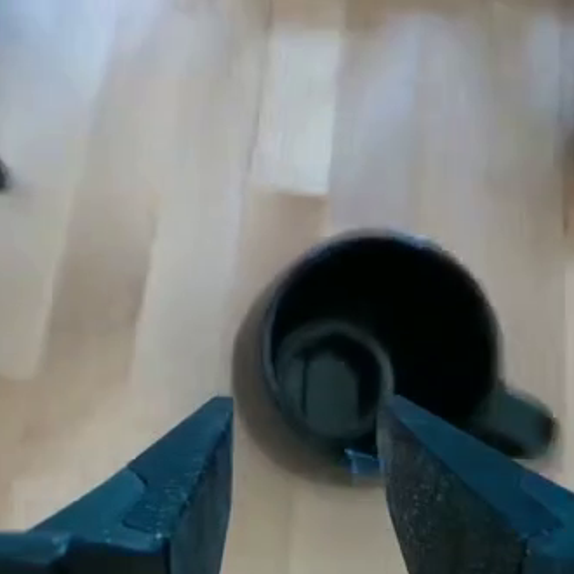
Would the centre of the photo get closer to the handle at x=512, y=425 if the handle were nudged slightly leftward? Answer in JSON. -> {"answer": "yes"}
Was the camera aimed too far right to have the handle centred? Answer in JSON. -> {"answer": "no"}
